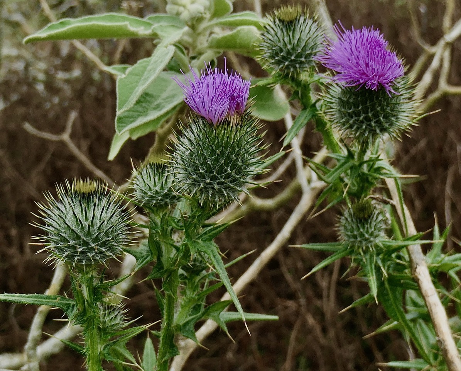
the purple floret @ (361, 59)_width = 32 mm
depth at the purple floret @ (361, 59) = 243 mm
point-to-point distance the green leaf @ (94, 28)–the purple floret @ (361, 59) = 118 mm
